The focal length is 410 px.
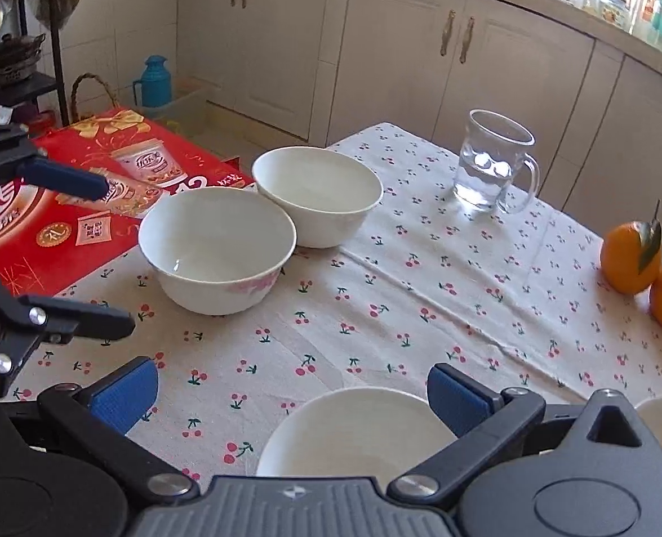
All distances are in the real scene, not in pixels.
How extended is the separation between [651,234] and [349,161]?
0.337 m

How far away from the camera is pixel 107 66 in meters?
1.393

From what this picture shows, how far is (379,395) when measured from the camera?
0.680 ft

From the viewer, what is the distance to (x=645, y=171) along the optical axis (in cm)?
89.2

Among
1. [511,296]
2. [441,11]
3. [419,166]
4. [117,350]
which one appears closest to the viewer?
[117,350]

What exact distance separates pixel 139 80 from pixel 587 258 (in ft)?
5.280

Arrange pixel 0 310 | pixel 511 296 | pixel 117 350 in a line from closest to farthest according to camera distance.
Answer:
pixel 0 310 < pixel 117 350 < pixel 511 296

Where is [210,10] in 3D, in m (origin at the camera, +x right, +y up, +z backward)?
(-0.472, 1.060, -1.436)

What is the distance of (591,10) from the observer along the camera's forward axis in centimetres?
103.2

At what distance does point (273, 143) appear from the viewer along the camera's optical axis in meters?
1.627

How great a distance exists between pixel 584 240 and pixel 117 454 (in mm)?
558

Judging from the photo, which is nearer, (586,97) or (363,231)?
(363,231)

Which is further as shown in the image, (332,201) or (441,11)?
(441,11)

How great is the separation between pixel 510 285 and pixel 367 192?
16.4cm

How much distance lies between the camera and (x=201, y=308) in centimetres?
27.2

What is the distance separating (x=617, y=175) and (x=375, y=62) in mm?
808

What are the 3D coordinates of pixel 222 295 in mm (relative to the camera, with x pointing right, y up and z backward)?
(-68, -17, -259)

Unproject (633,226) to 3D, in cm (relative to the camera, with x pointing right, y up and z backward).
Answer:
(34.6, 4.7, -38.6)

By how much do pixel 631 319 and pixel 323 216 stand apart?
35.9 cm

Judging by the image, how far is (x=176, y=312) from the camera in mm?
289

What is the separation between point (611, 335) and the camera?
1.156ft

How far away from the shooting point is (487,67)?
1.032 m

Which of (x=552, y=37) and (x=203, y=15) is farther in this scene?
(x=203, y=15)
